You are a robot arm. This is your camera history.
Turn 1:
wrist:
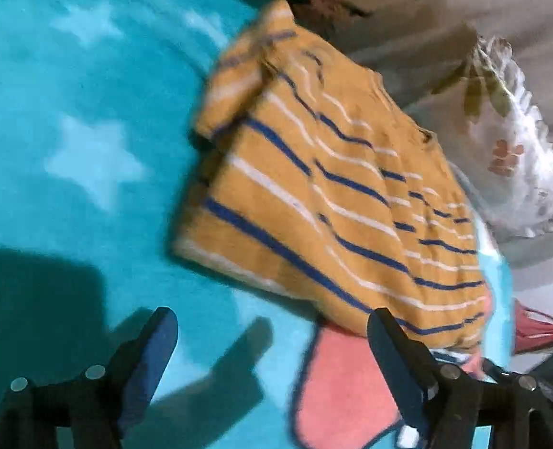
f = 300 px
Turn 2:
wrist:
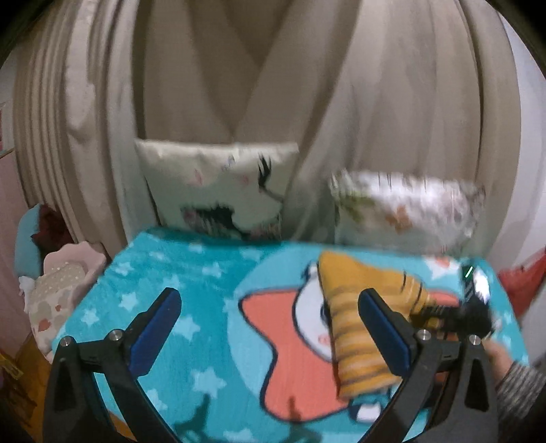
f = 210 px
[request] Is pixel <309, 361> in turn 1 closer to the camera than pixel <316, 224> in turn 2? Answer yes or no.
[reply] yes
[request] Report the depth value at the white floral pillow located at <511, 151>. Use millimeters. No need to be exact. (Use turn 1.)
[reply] around 346 mm
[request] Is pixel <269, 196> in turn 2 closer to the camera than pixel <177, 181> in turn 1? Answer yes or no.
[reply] no
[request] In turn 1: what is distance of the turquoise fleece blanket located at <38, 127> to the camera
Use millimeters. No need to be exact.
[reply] around 110 mm
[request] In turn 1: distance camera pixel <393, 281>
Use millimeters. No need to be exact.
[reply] around 194 mm
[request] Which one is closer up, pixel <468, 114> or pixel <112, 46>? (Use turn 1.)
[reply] pixel <112, 46>
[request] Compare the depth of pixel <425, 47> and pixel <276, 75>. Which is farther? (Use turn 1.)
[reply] pixel <425, 47>
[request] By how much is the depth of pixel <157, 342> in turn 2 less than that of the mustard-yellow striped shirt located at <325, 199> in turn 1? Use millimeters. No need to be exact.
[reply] 107 mm
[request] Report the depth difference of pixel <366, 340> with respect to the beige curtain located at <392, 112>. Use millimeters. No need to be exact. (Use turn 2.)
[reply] around -111 mm
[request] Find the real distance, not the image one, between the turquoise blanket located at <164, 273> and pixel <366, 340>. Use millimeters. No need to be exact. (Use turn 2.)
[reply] around 449 mm
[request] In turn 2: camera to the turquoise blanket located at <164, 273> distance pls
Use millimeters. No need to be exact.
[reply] around 456 mm
